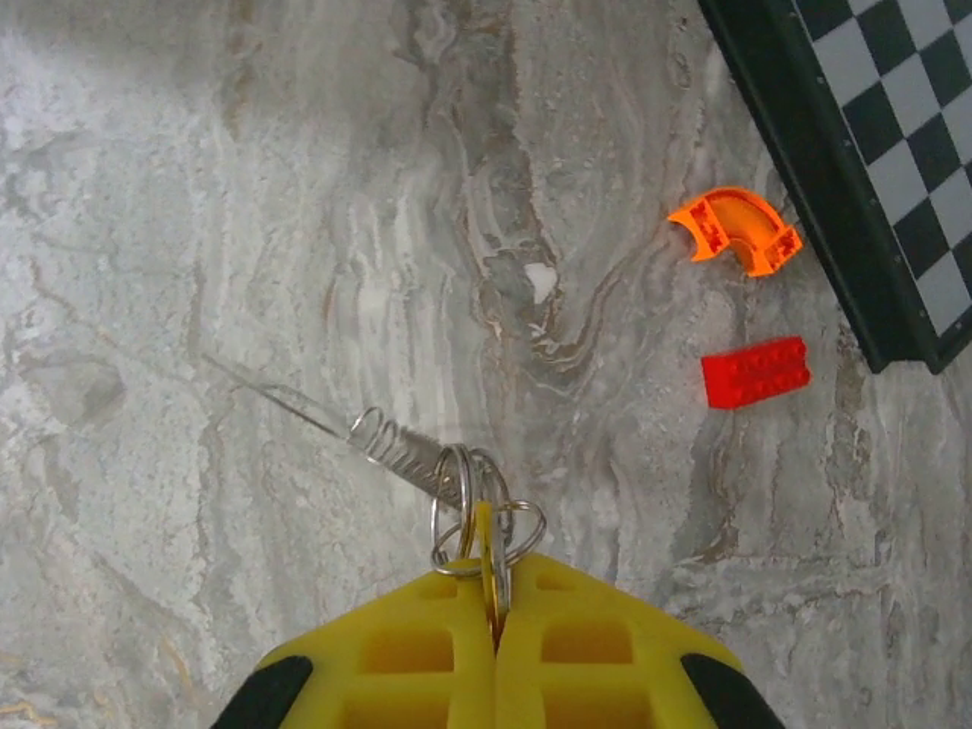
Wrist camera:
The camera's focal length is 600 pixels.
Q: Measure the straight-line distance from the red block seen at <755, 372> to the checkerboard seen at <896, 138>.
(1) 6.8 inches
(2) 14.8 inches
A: (1) 6.8 inches
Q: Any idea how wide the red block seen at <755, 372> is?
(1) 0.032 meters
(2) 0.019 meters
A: (1) 0.032 meters
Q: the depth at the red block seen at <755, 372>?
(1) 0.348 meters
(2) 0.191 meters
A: (1) 0.348 meters
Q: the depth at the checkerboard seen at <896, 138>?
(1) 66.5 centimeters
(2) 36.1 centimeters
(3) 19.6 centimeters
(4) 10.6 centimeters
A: (2) 36.1 centimeters
